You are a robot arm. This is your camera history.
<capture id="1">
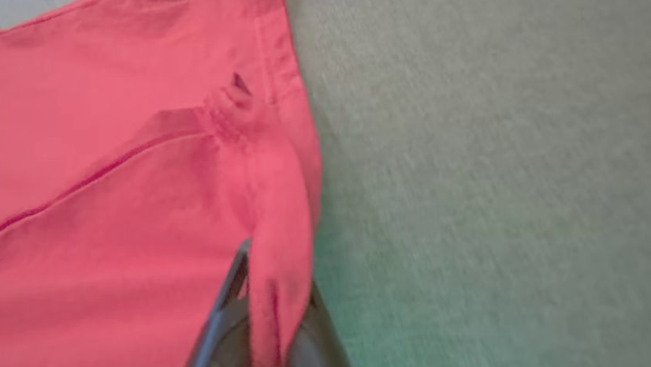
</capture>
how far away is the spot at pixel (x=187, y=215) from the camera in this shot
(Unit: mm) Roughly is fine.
134 mm
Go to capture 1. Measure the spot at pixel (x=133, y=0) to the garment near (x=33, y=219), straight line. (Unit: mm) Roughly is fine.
150 mm
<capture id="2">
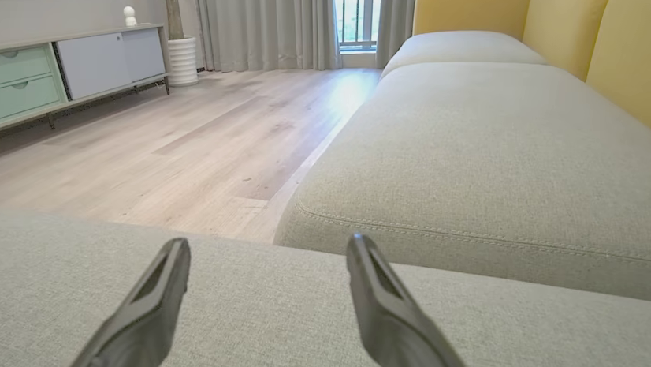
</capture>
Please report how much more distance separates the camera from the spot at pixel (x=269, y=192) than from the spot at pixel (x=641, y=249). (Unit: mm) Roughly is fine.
893 mm
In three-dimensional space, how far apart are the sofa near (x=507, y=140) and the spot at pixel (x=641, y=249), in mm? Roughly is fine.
244 mm
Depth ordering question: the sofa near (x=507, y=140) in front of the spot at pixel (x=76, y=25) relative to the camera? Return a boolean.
true
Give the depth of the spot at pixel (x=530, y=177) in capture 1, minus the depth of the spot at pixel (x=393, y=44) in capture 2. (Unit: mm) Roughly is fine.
-3254 mm
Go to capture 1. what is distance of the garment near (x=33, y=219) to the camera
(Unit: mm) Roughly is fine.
131 mm
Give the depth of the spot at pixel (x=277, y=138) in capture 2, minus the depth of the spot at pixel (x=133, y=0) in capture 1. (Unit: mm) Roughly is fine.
1635 mm
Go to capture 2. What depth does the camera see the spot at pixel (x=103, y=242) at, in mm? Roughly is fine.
363 mm
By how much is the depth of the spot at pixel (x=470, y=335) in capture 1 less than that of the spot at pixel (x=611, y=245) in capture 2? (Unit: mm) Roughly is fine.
295 mm
